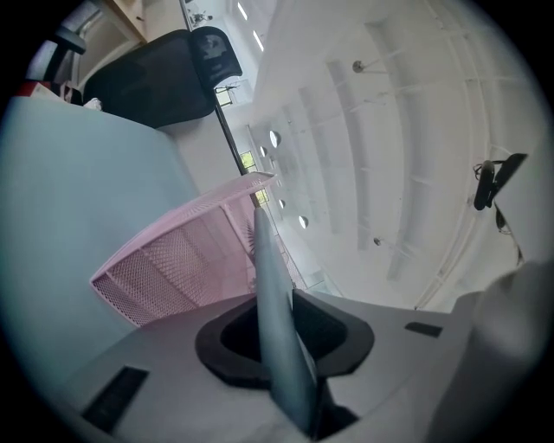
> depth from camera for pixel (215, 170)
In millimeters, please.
562 mm
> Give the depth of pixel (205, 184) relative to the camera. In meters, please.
0.578 m
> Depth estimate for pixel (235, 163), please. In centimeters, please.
57.9 cm
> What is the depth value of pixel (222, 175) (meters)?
0.583 m
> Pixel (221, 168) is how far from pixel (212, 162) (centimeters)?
5.0 cm
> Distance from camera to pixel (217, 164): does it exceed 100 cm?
no
